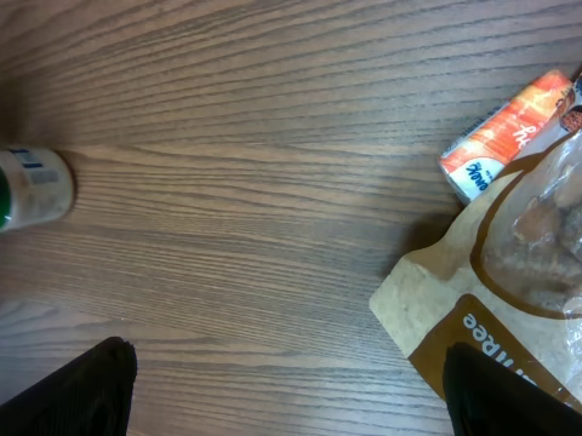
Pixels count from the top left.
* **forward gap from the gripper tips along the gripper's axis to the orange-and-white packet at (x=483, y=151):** 15 cm.
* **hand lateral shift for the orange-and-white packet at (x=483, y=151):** 10 cm right.
